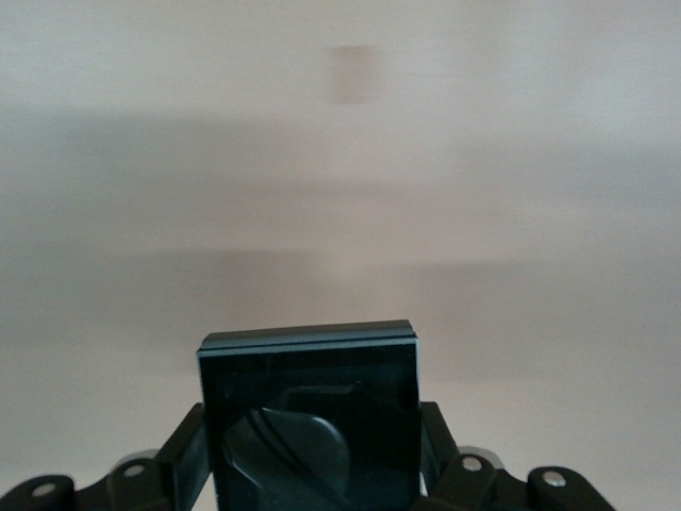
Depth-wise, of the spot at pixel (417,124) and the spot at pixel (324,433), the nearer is the spot at pixel (324,433).
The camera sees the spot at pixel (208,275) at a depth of 26.5 centimetres.
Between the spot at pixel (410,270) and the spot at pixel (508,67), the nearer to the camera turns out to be the spot at pixel (508,67).
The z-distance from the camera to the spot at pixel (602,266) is 27.1 centimetres.
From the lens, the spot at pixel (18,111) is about 22.7 centimetres away.
